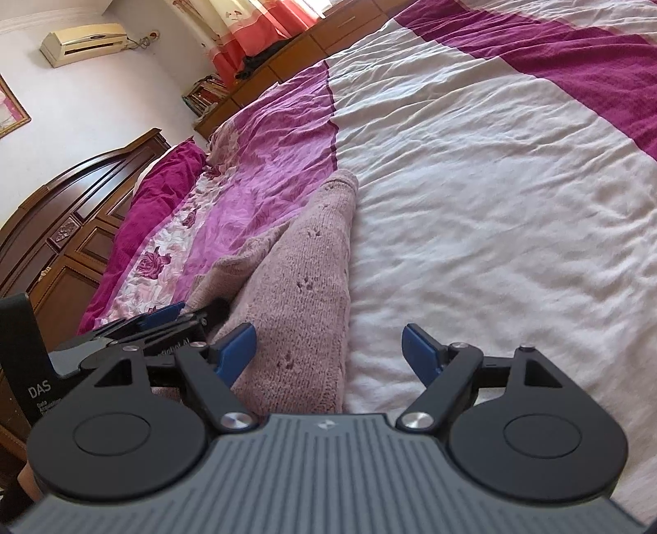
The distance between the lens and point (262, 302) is 18.4 cm.
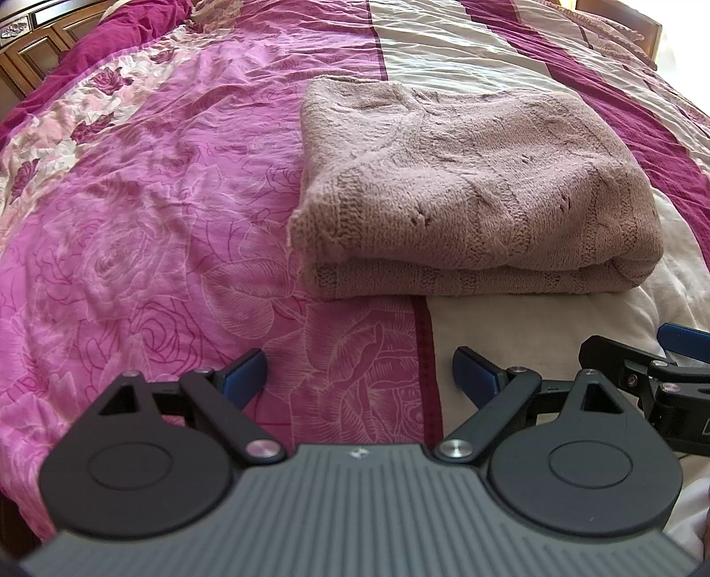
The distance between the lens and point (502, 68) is 41.7 cm.
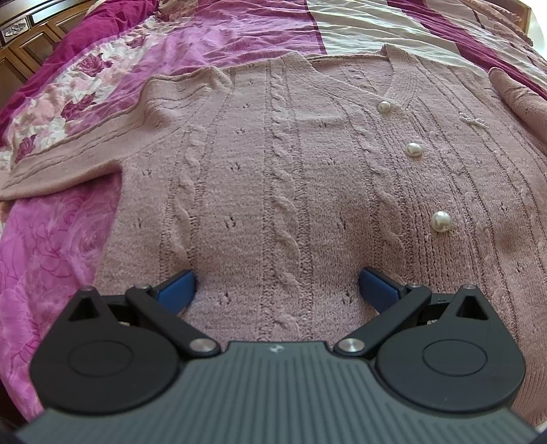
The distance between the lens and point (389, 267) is 13.3 cm.
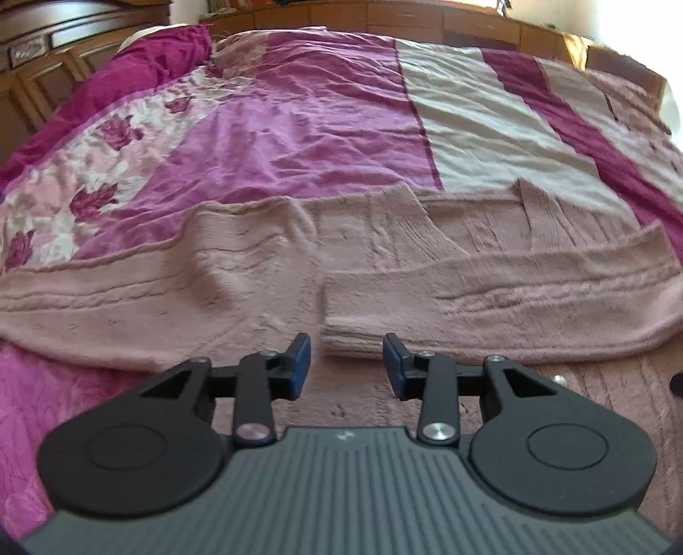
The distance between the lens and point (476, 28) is 166.3 cm.
